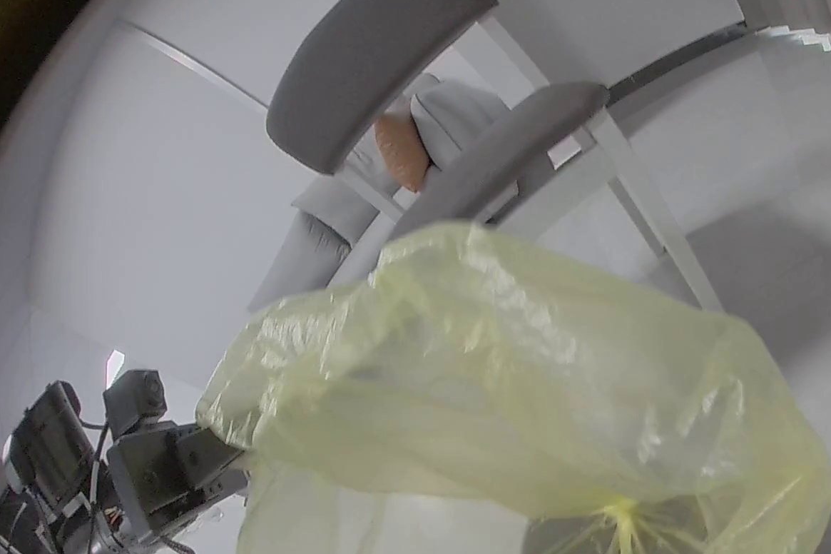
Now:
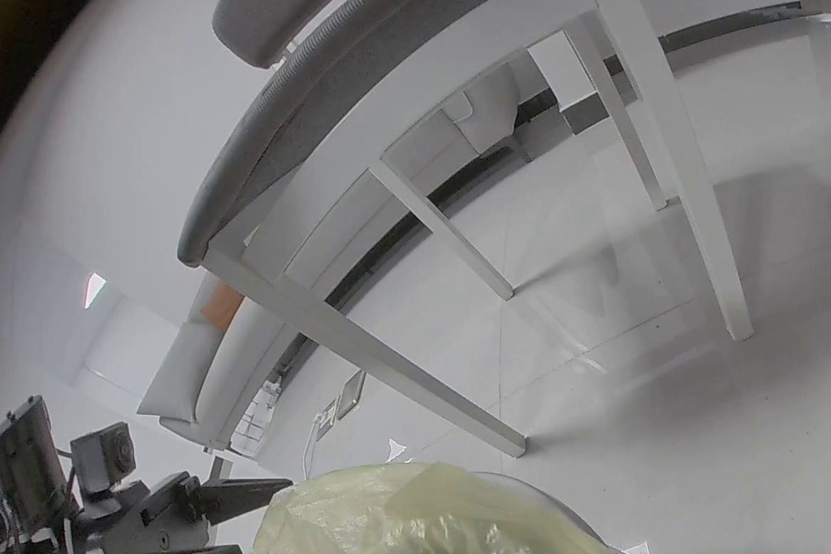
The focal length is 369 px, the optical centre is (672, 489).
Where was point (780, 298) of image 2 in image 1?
[757, 317]
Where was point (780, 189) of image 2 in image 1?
[748, 227]
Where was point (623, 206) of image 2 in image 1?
[628, 254]
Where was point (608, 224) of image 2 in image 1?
[620, 271]
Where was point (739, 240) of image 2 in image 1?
[723, 276]
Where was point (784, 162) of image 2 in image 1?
[749, 201]
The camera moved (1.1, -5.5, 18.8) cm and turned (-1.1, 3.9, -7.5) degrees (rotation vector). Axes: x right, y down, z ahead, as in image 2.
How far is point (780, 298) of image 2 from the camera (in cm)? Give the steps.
In image 1: (757, 317)
Lens distortion: too large to triangulate
Depth by eye ≈ 41.7 cm
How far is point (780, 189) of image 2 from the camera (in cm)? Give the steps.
In image 1: (748, 227)
Lens distortion: too large to triangulate
Depth by eye ≈ 48.3 cm
